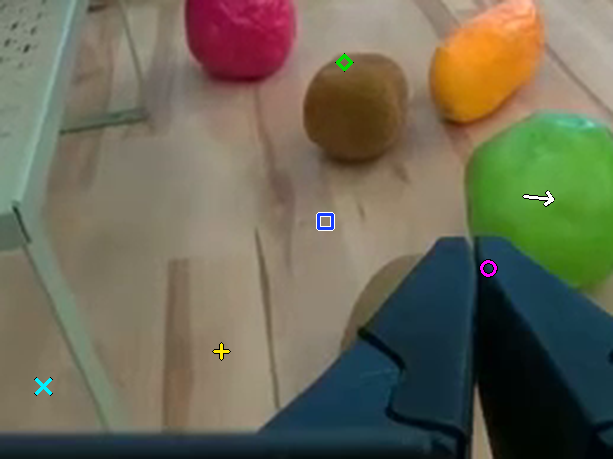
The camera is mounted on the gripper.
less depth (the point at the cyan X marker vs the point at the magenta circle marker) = The point at the magenta circle marker
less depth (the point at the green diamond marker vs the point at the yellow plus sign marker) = The point at the yellow plus sign marker
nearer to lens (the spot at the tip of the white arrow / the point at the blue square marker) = The spot at the tip of the white arrow
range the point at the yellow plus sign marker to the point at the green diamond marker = 7.1 inches
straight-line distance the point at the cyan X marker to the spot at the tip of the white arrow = 8.7 inches
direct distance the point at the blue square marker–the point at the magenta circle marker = 12.3 inches
